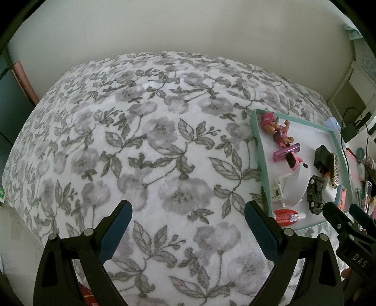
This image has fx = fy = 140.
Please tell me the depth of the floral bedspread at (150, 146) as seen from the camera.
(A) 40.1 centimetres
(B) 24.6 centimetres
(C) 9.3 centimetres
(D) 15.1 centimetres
B
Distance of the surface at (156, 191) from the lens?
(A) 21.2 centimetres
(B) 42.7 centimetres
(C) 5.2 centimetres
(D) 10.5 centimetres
A
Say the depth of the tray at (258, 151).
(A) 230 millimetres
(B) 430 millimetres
A
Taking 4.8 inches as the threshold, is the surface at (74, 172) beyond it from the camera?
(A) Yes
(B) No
A
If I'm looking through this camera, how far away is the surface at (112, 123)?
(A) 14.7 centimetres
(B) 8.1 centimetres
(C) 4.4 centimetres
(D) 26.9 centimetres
D
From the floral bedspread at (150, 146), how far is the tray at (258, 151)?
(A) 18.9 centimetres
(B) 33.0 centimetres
A
